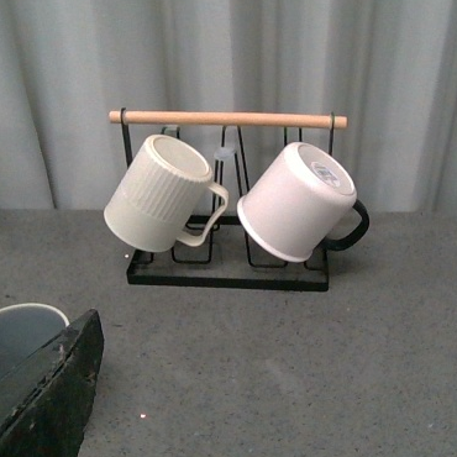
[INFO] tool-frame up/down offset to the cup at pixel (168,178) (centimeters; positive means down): 13
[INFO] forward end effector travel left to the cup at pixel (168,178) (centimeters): 34
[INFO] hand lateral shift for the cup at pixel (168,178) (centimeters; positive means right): -9
